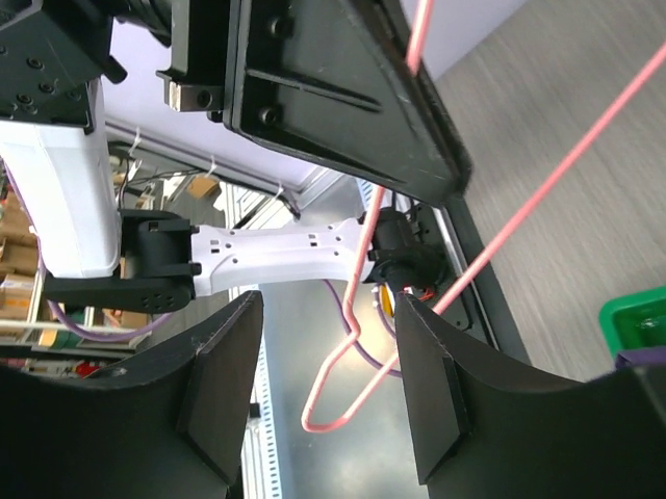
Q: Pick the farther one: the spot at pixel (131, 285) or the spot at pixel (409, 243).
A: spot at pixel (409, 243)
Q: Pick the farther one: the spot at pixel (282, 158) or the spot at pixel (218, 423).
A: spot at pixel (282, 158)
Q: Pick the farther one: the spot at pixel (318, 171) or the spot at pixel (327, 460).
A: spot at pixel (318, 171)
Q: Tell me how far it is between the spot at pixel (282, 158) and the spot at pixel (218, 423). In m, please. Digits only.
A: 0.727
